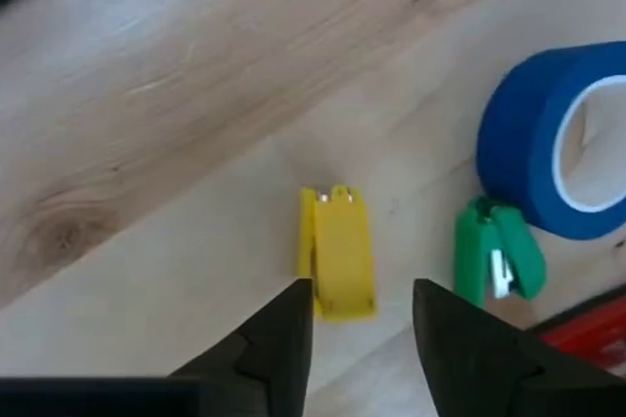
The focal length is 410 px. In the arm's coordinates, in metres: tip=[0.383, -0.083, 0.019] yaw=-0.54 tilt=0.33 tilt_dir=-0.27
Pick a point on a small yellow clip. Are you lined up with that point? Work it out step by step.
Small yellow clip: pixel (337, 251)
Where the gripper would land: (360, 289)
Error right in the image ≈ -0.005 m
Error up in the image ≈ 0.010 m
Image right, in the arm's axes = (cos(yaw), sin(yaw)) = (cos(-0.54), sin(-0.54)) = (0.858, -0.514)
Image up, in the arm's axes = (-sin(yaw), cos(yaw)) = (0.514, 0.858)
Move = error right × image right + error up × image up = -0.005 × (0.858, -0.514) + 0.010 × (0.514, 0.858) = (0.001, 0.011) m
Goal = tip + move = (0.383, -0.083) + (0.001, 0.011) = (0.384, -0.072) m
Distance to move = √(0.001² + 0.011²) = 0.011 m
Lined up (within 0.02 m)? 0.011 < 0.02, so yes
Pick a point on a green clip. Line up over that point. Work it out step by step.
Green clip: pixel (497, 254)
Where the gripper would land: (360, 289)
Error right in the image ≈ 0.056 m
Error up in the image ≈ 0.001 m
Image right, in the arm's axes = (cos(yaw), sin(yaw)) = (cos(-0.54), sin(-0.54)) = (0.858, -0.514)
Image up, in the arm's axes = (-sin(yaw), cos(yaw)) = (0.514, 0.858)
Move = error right × image right + error up × image up = 0.056 × (0.858, -0.514) + 0.001 × (0.514, 0.858) = (0.049, -0.028) m
Goal = tip + move = (0.383, -0.083) + (0.049, -0.028) = (0.432, -0.111) m
Distance to move = √(0.049² + (-0.028)²) = 0.056 m
Lined up to begin with (within 0.02 m)? 0.056 ≥ 0.02, so no
